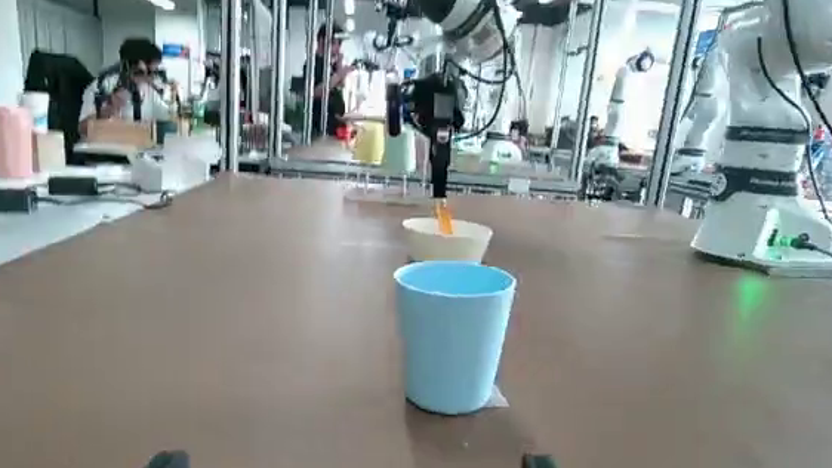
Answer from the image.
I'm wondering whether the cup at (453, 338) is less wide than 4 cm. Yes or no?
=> no
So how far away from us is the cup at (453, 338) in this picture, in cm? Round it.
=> 34 cm
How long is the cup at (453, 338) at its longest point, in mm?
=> 105 mm
